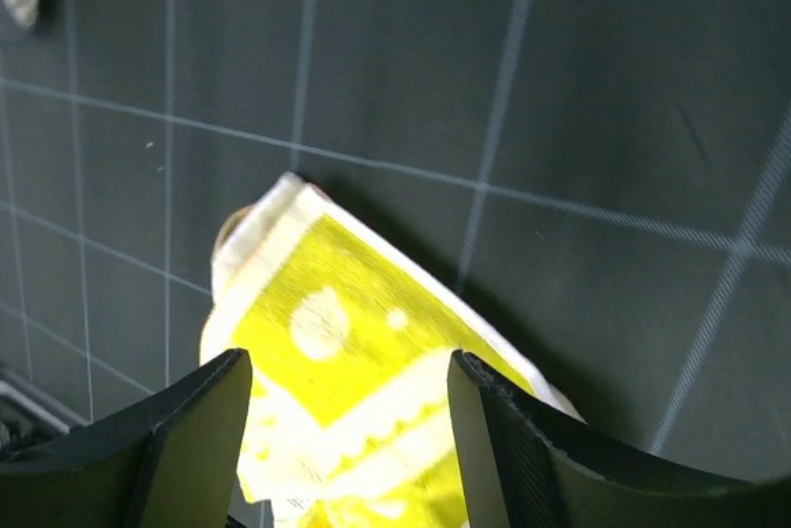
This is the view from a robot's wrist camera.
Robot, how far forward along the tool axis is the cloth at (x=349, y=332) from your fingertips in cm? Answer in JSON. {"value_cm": 7.8}
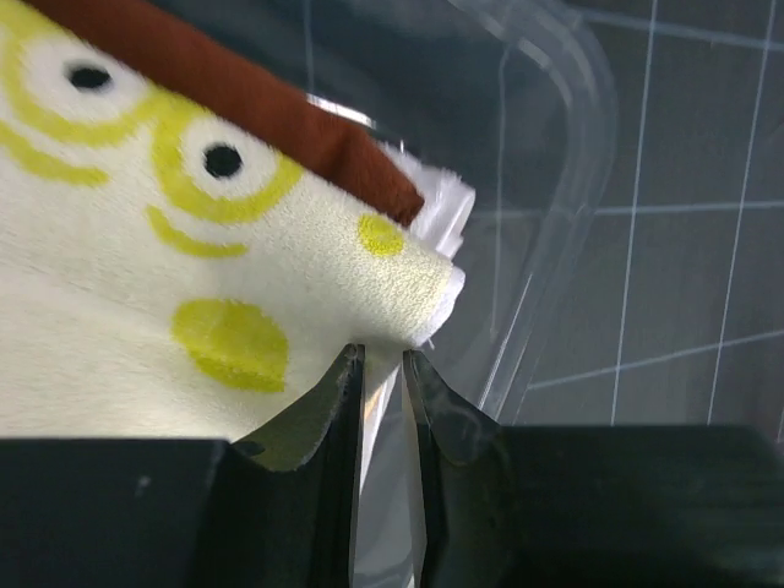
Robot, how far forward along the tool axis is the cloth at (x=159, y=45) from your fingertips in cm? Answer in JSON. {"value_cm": 6.8}
